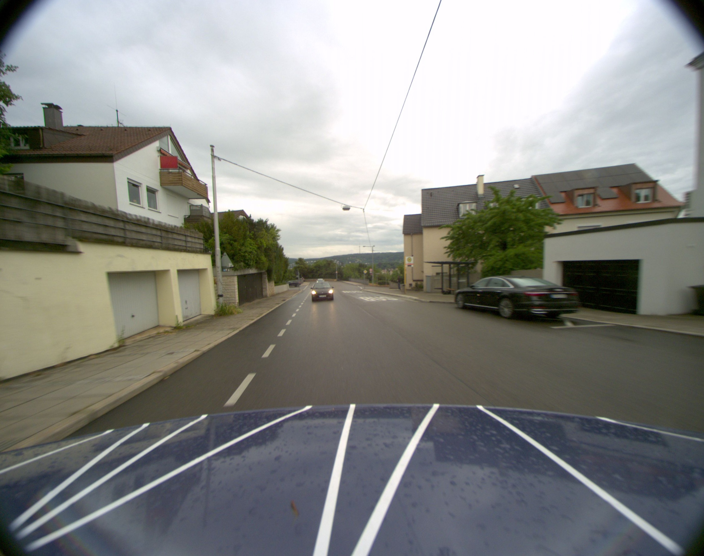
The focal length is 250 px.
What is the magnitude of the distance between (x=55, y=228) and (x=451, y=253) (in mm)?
21163

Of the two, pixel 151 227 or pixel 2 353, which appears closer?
pixel 2 353

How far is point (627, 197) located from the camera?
21404mm

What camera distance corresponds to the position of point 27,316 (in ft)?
14.6

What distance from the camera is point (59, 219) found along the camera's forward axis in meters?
5.32

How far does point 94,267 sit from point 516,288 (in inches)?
468

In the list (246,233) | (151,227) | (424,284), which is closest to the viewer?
(151,227)

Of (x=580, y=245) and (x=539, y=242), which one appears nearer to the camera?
(x=580, y=245)

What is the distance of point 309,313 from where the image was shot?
41.4 ft

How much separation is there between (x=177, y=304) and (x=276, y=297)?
16.2 meters

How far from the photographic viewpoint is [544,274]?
39.4 ft

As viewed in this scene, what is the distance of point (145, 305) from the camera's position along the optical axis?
26.8 ft

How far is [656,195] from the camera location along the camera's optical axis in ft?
67.5

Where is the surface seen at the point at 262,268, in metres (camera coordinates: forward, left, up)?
(21.07, 7.75, 1.08)

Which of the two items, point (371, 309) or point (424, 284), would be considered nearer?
point (371, 309)

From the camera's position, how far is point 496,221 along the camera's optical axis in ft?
50.7

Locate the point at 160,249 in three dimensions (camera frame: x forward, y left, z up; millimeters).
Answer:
(8792, 6850, 1117)

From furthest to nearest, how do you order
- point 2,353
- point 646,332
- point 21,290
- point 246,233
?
point 246,233 → point 646,332 → point 21,290 → point 2,353

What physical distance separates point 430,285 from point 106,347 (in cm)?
2338

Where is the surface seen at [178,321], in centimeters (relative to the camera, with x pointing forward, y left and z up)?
(907, 643, -148)

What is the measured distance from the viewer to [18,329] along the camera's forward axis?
4.30 m

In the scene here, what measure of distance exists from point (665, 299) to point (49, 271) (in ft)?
53.0

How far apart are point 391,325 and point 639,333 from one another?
643 cm
